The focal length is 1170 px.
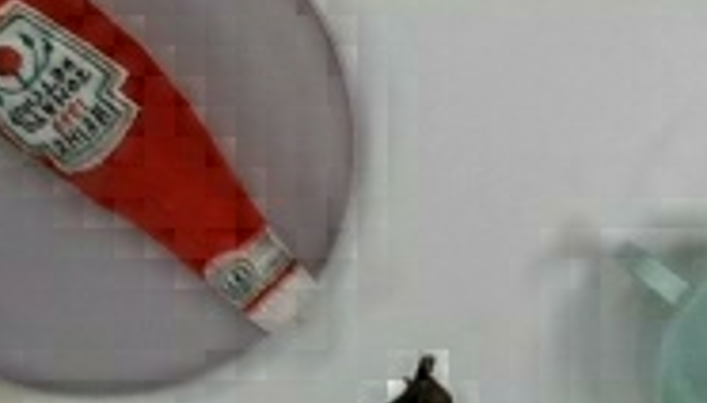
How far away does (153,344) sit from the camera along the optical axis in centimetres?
58.0

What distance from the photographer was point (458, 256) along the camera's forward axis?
23.34 inches

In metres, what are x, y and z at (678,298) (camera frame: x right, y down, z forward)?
(0.160, 0.048, 0.570)

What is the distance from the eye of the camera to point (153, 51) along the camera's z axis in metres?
0.576

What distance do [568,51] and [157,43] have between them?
20.3 cm

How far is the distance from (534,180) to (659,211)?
6.5 cm

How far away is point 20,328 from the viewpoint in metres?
0.583

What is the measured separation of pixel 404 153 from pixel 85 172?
0.508 ft

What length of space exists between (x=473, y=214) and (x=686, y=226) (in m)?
0.107

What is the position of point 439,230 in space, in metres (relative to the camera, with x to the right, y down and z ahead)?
(0.044, 0.014, 0.592)

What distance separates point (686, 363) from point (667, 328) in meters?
0.021

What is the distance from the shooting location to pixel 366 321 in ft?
1.945

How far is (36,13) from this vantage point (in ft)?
1.771

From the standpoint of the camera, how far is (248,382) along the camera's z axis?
58.4 centimetres

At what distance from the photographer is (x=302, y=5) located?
1.897 ft

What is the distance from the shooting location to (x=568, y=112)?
585 millimetres

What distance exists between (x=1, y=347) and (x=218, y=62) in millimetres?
176

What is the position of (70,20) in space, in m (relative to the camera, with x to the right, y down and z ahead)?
(-0.130, -0.083, 0.545)
